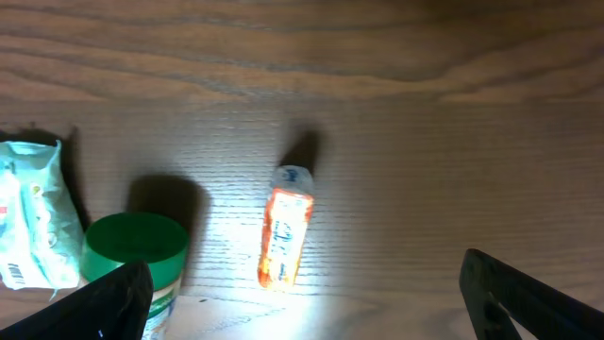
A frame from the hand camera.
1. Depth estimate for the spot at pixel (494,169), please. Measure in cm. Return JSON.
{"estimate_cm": 23.6}
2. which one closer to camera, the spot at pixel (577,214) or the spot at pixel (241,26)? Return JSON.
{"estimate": "spot at pixel (241,26)"}
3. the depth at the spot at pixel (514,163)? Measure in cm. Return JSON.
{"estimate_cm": 23.5}
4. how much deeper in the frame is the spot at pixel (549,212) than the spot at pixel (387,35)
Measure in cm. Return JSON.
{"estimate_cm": 3.7}
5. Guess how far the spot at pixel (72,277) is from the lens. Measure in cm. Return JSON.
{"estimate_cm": 23.6}
